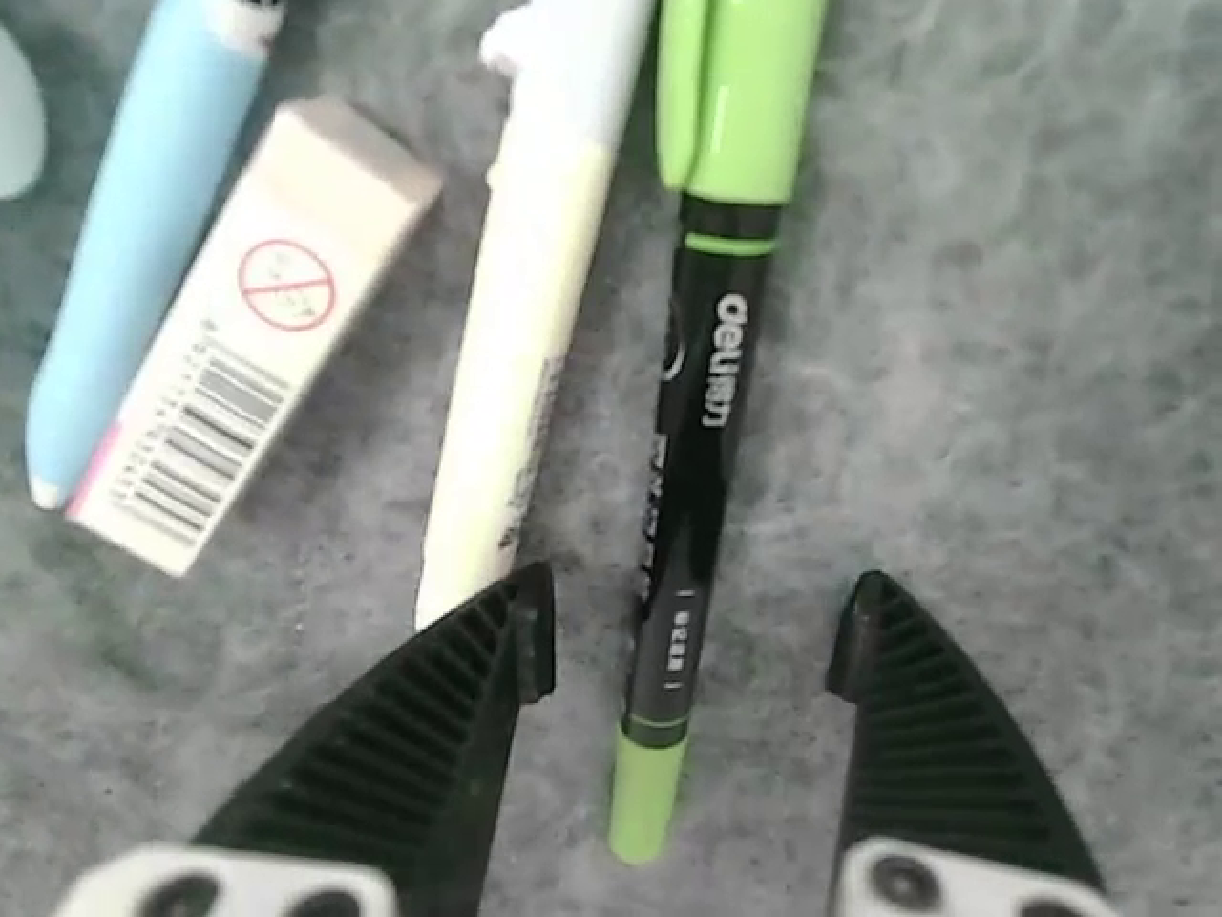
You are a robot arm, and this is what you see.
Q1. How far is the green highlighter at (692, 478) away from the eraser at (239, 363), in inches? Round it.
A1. roughly 2 in

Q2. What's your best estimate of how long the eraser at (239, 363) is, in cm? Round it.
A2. roughly 6 cm

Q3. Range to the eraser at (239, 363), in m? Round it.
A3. roughly 0.10 m

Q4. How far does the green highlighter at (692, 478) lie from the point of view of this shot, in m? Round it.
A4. roughly 0.11 m

